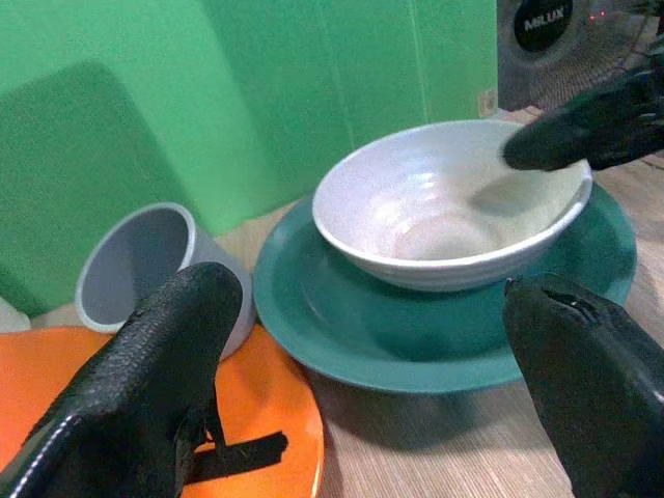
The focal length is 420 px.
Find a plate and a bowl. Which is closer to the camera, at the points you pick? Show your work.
Plate: pixel (367, 332), depth: about 25.1 cm
Bowl: pixel (425, 206), depth: about 30.2 cm
Depths: 25.1 < 30.2
Closer to the camera: plate
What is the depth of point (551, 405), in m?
0.081
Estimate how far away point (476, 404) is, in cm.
21.6
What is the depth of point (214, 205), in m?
0.392
